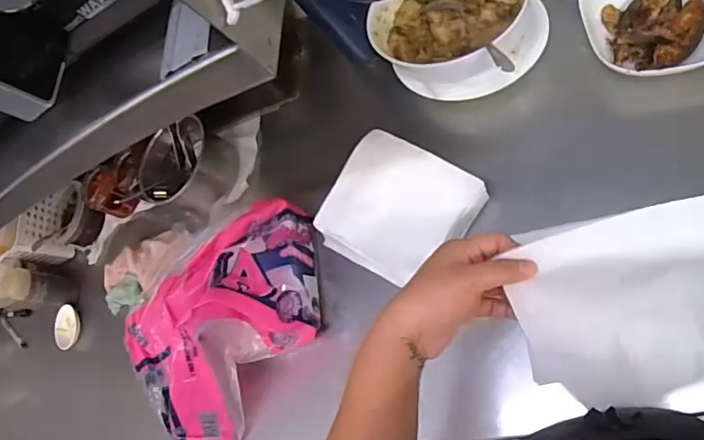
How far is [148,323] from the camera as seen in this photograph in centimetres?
65.4

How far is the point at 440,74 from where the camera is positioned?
58.8 cm

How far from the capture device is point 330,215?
0.615 metres

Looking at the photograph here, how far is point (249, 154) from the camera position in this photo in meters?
0.760

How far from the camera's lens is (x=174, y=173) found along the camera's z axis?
76.2 centimetres

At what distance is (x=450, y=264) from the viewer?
0.433 metres

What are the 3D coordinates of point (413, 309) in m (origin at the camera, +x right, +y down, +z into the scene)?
(0.045, 0.066, 0.406)

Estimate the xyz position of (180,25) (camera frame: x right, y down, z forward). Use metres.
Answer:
(-0.098, -0.108, 0.281)

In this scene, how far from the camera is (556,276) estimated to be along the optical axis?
0.390 metres

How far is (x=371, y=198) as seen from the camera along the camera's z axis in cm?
59.4

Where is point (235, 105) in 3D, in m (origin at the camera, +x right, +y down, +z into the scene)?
(-0.173, -0.168, 0.781)

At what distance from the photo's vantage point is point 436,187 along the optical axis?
22.25 inches
